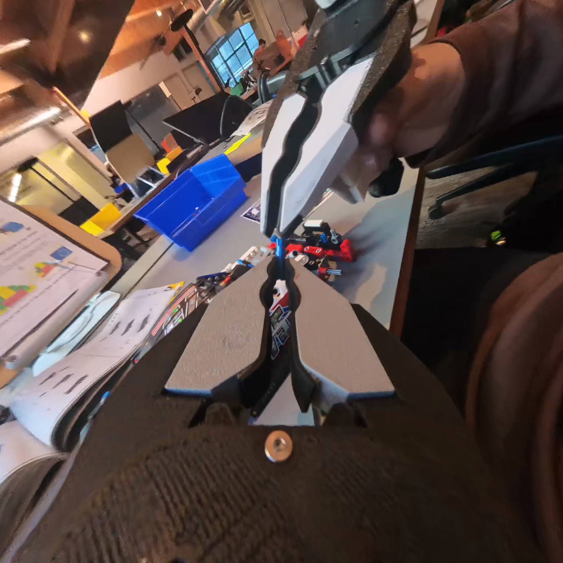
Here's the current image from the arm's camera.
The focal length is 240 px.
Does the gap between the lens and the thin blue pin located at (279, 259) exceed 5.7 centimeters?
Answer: yep
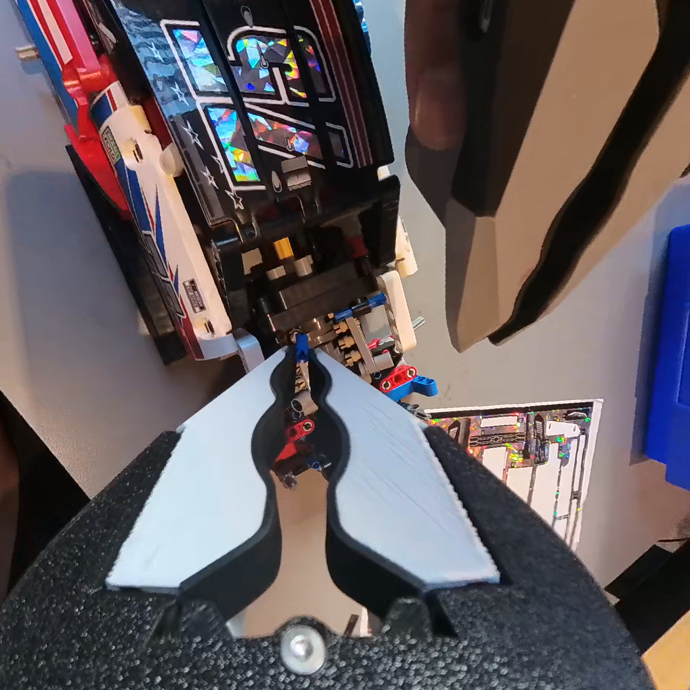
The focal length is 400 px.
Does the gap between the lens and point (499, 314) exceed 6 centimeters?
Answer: yep
